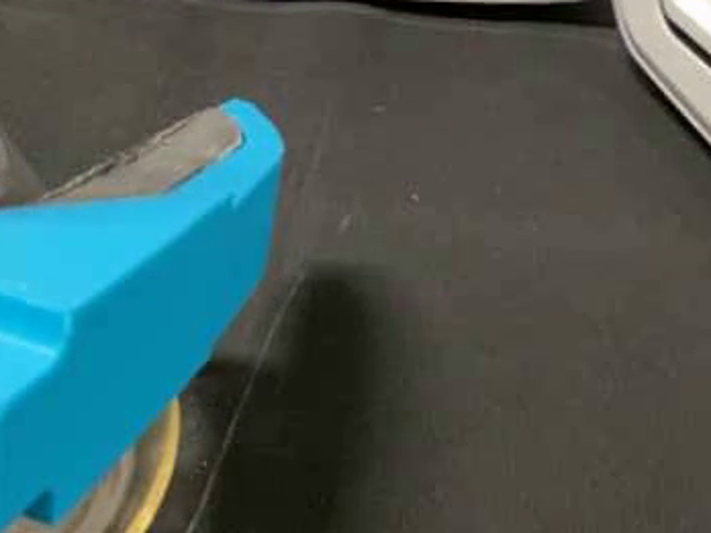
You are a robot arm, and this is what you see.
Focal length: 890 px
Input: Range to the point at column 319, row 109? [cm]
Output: ~27.1 centimeters.
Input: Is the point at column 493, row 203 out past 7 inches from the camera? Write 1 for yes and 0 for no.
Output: 1
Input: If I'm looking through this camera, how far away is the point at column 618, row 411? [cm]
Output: ~19.9 centimeters.
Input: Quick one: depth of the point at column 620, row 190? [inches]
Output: ~9.7 inches.
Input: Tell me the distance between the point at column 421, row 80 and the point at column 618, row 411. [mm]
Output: ~130 millimeters.
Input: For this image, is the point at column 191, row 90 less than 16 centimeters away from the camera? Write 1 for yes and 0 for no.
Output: 0
